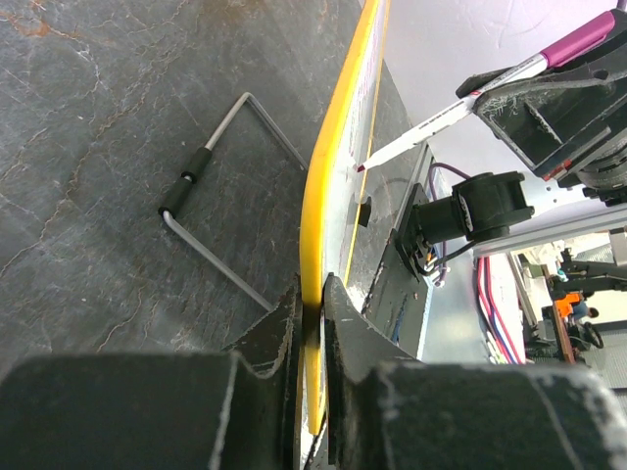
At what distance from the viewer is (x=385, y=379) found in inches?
1.27

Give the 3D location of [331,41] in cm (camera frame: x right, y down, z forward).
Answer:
(1.6, -26.2, 51.6)

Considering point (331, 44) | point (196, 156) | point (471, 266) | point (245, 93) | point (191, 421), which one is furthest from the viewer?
point (471, 266)

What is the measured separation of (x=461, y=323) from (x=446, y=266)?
117mm

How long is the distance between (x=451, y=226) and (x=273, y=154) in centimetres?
31.4

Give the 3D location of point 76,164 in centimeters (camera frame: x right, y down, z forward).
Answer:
(-11.8, -3.5, 18.5)

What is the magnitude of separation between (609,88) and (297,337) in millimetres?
260

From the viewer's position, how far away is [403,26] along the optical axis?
2.321ft

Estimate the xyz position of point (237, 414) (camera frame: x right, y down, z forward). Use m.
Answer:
(-0.007, 0.016, 0.033)

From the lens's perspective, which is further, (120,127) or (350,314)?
(120,127)

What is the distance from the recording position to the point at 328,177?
0.093 meters

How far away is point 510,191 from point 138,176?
0.441 metres

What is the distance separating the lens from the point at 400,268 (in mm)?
495

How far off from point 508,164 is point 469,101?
65.9 cm

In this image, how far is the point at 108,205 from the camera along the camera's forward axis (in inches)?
7.61

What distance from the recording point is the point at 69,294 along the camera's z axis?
16.7cm

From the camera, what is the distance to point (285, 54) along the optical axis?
39.6 centimetres

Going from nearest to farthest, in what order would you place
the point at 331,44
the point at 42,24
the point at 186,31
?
the point at 42,24, the point at 186,31, the point at 331,44

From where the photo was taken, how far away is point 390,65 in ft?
2.451

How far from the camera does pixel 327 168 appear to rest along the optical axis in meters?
0.094

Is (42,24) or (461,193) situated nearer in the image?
(42,24)

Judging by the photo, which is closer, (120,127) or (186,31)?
(120,127)

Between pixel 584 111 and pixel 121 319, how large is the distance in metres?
0.299
